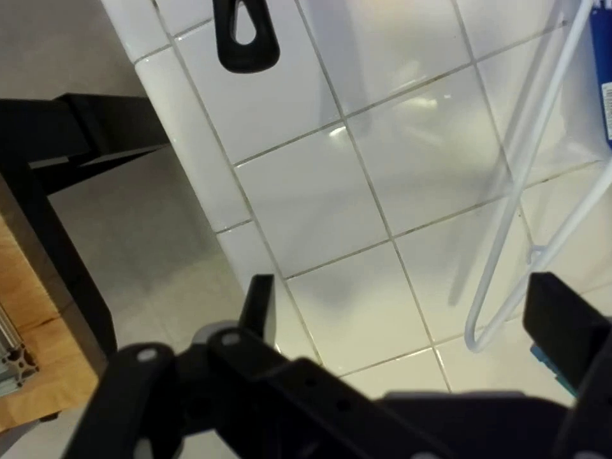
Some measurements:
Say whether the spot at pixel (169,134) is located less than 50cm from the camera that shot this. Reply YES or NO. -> YES
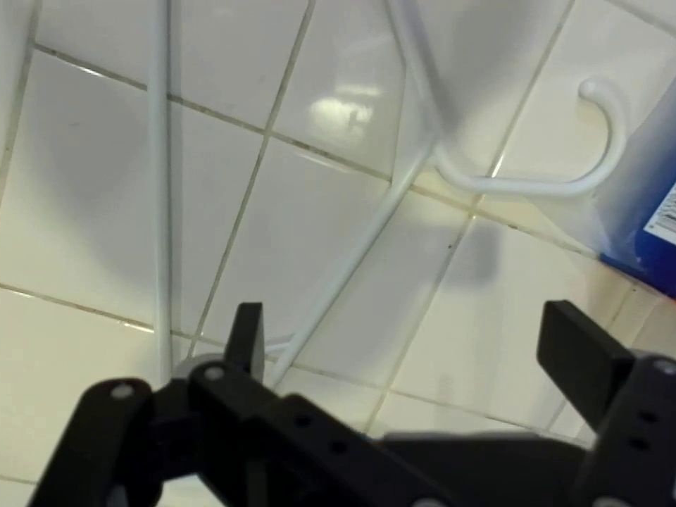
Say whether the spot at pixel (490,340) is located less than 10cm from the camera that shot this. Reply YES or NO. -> NO
